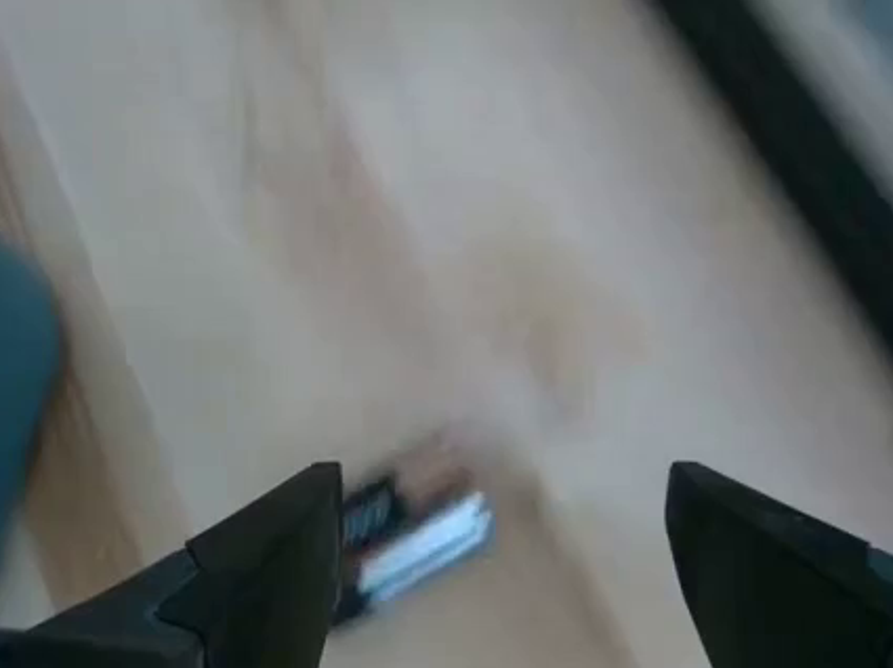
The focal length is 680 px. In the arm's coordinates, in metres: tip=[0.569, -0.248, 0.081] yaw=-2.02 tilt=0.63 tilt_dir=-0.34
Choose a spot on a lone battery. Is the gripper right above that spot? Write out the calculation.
Lone battery: pixel (412, 547)
Spot straight below the gripper: (501, 517)
Offset right in the picture ≈ -0.021 m
Offset up in the picture ≈ -0.007 m
Picture right, in the arm's axes = (cos(yaw), sin(yaw)) = (cos(-2.02), sin(-2.02)) = (-0.434, -0.901)
Picture up, in the arm's axes = (-sin(yaw), cos(yaw)) = (0.901, -0.434)
Move = offset right × picture right + offset up × picture up = -0.021 × (-0.434, -0.901) + (-0.007) × (0.901, -0.434) = (0.003, 0.022) m
Goal = tip + move = (0.569, -0.248) + (0.003, 0.022) = (0.572, -0.226) m
Length of the move = √(0.003² + 0.022²) = 0.022 m
Lined up (within 0.02 m)? 0.022 ≥ 0.02, so no
